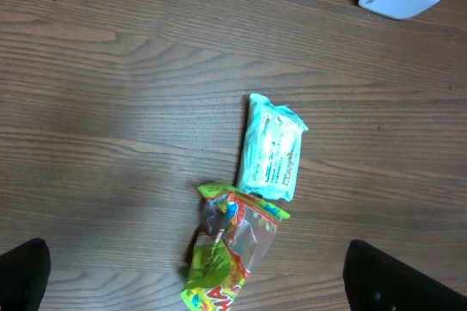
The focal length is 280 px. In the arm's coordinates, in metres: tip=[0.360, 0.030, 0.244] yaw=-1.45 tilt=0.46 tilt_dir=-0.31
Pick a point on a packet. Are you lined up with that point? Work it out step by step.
Packet: at (267, 174)
Spot straight below the gripper: (149, 175)
Gap right in the image ≈ 0.141 m
Gap up in the image ≈ 0.004 m
Image right, in the arm's axes = (cos(yaw), sin(yaw)) = (cos(-1.45), sin(-1.45)) = (0.121, -0.993)
Image up, in the arm's axes = (-sin(yaw), cos(yaw)) = (0.993, 0.121)
Move = gap right × image right + gap up × image up = 0.141 × (0.121, -0.993) + 0.004 × (0.993, 0.121) = (0.021, -0.140) m
Target = tip + move = (0.360, 0.030) + (0.021, -0.140) = (0.381, -0.110) m
Length of the move = √(0.021² + (-0.140)²) = 0.142 m
Lined up (within 0.02 m)? 0.142 ≥ 0.02, so no
